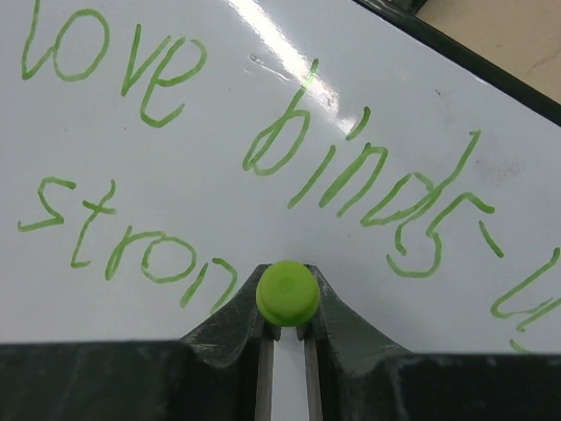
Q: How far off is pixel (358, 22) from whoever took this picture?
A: About 0.144 m
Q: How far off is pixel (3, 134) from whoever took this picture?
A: About 0.194 m
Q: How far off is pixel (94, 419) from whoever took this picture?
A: About 0.031 m
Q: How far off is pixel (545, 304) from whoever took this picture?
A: About 0.148 m
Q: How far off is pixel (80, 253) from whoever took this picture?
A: About 0.196 m
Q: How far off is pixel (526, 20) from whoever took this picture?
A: About 0.305 m
